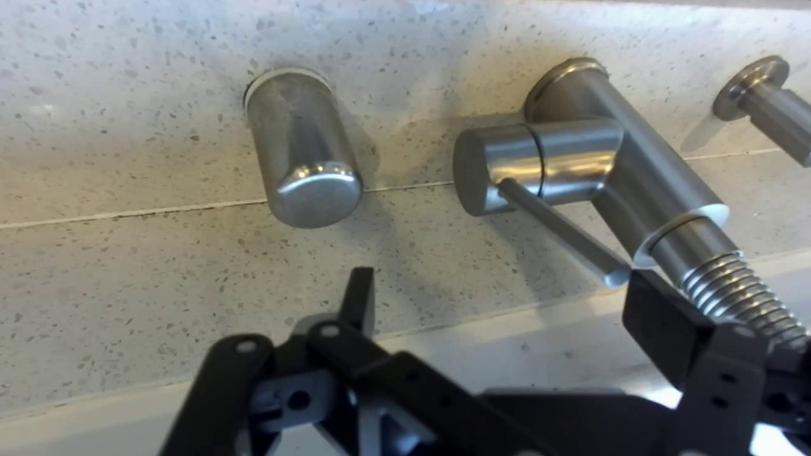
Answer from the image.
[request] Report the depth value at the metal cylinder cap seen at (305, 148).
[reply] 19.7 cm
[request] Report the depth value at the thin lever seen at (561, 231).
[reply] 18.5 cm
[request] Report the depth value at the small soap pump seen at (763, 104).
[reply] 32.8 cm
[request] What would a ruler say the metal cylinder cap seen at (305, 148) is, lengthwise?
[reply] 7.9 cm
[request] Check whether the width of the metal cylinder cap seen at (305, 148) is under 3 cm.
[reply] No
